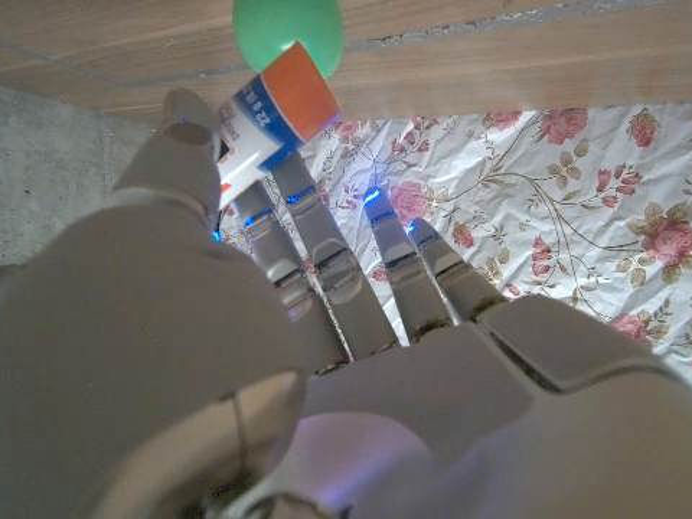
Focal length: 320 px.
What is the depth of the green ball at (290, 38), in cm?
19.6
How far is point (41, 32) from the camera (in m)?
0.339
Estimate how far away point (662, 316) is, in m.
0.444
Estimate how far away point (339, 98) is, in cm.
49.3
